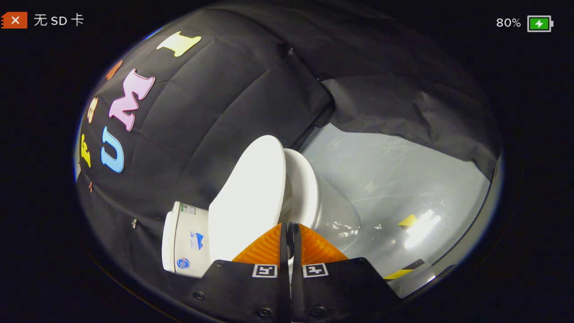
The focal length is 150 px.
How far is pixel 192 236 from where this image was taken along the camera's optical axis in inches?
14.93

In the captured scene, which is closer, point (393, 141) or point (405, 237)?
point (405, 237)

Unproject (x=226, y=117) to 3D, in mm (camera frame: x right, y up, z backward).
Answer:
(-315, 277, -630)

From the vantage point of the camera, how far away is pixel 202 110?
0.557m

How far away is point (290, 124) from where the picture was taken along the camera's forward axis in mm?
789

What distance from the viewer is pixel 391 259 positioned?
359 millimetres

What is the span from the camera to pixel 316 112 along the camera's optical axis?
82.6 centimetres

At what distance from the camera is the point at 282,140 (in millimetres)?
834

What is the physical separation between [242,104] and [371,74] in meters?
0.630

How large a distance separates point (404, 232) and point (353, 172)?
40.2cm

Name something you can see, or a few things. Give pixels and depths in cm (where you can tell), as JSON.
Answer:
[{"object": "smooth white oval toilet lid", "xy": [248, 197]}, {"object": "white ceramic bowl", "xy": [305, 193]}, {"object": "white tank", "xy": [186, 240], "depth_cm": 34.9}, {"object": "glossy grey floor", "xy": [404, 179], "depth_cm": 47.2}]

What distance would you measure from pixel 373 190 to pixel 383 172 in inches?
3.93

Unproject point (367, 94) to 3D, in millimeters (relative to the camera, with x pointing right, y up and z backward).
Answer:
(391, 426, -593)

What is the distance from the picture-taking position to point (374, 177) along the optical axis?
0.578 m

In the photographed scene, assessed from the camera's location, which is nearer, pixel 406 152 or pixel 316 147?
pixel 406 152

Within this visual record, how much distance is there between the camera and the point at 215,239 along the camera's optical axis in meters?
0.366

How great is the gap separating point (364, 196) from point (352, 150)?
277 millimetres

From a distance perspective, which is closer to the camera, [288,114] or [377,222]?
[377,222]
